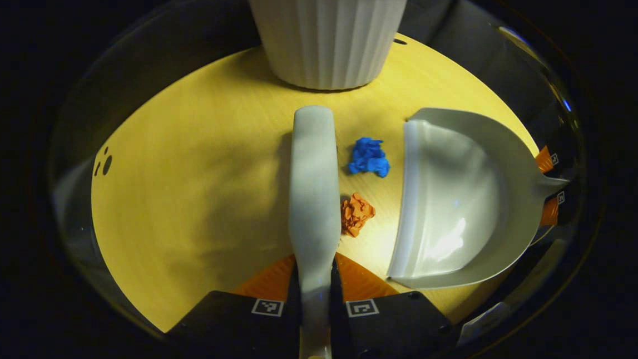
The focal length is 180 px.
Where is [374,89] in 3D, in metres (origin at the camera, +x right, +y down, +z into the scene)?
(0.079, -0.142, 0.210)

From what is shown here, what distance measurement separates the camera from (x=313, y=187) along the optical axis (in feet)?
0.394

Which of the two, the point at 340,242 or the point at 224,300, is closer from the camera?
the point at 224,300

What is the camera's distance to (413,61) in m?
0.245

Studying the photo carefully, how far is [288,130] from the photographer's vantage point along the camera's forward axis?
0.612ft

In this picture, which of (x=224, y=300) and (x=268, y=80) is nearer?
(x=224, y=300)

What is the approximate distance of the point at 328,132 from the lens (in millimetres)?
139

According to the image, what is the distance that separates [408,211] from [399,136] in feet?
0.308

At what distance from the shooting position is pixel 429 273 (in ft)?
0.439

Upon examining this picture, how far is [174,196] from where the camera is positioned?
0.159 metres

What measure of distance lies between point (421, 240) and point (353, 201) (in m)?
0.087

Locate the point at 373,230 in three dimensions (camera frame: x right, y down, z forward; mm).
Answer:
(51, 54, 153)

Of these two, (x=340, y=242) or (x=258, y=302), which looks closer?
(x=258, y=302)

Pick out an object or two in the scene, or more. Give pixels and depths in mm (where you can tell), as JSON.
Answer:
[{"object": "crumpled blue paper wad", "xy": [369, 157], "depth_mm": 161}, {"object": "pale grey plastic hand broom", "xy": [313, 183], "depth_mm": 121}, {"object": "pale grey plastic dustpan", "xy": [457, 200], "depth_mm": 157}, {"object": "round yellow wooden desk", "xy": [191, 183], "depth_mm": 164}, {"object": "crumpled orange paper wad", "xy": [356, 214], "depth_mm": 144}, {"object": "ribbed white garbage bin", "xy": [327, 27]}]

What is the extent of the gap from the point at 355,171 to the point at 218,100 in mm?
222

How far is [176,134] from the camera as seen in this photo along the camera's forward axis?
188mm

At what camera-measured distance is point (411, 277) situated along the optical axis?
13.4 centimetres

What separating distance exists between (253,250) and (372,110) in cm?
21.9
